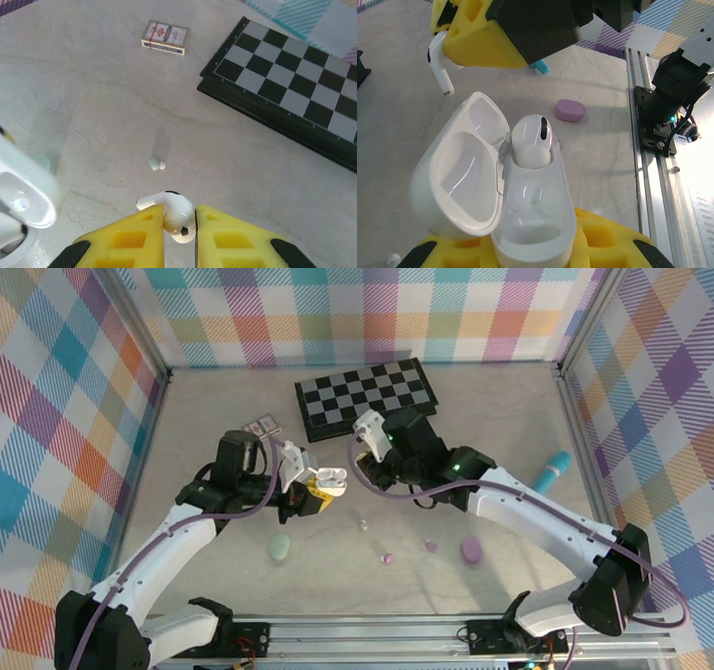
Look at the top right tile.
depth at the surface at (557, 204) (m)	0.061
dist the white case near (535, 207) to the surface at (557, 204) (m)	0.006
depth at the surface at (685, 258) (m)	0.300
the surface at (680, 145) camera range (m)	0.447
spatial distance the surface at (696, 122) to the surface at (705, 209) (m)	0.236
depth reading for the white case near (535, 207) (m)	0.061
3D distance between the surface at (536, 140) and the surface at (680, 145) (m)	0.481
the surface at (666, 227) distance from the surface at (685, 258) (m)	0.043
